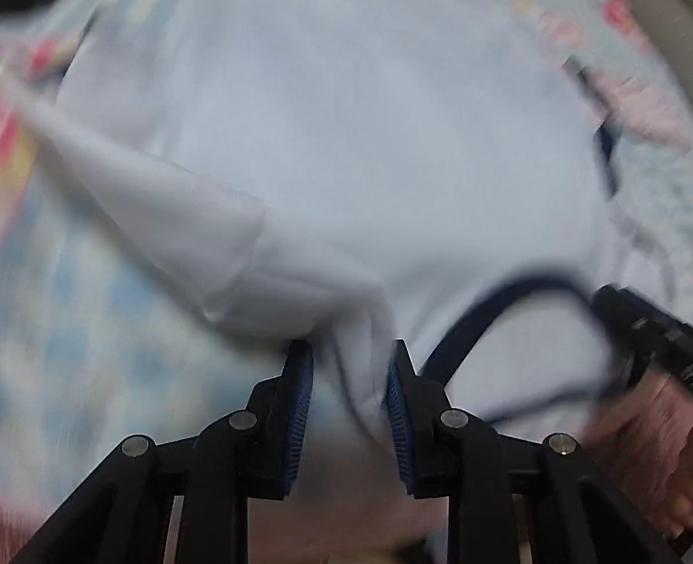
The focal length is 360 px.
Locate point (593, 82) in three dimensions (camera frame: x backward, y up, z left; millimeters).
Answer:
(-363, 273, -352)

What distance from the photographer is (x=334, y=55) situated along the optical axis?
0.182 meters

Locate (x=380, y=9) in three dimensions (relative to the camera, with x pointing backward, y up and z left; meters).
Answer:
(-0.235, 0.223, -0.029)

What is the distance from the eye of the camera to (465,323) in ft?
0.490

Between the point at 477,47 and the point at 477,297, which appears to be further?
the point at 477,47

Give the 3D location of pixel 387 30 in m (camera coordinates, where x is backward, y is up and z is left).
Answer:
(-0.219, 0.185, -0.031)

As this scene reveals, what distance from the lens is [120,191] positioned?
0.094m

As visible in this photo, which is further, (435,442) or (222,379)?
(222,379)

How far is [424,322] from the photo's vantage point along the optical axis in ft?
0.466

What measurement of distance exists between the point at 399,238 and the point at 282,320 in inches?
2.48

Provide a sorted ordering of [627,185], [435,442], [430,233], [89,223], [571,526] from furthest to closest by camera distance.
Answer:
[627,185]
[430,233]
[89,223]
[435,442]
[571,526]

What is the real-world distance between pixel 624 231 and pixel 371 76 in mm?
225

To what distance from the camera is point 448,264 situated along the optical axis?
152 mm

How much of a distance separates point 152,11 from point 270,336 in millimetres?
203

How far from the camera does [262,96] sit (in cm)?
15.2

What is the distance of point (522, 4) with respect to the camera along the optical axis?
0.458 meters

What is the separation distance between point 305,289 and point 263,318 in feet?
0.056

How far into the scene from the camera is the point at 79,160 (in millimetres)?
93

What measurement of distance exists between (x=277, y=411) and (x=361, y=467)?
0.054 meters

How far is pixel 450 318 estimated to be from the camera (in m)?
0.147

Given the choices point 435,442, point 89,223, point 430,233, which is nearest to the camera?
point 435,442

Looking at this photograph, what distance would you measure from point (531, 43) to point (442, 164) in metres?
0.362

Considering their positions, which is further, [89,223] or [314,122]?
[314,122]
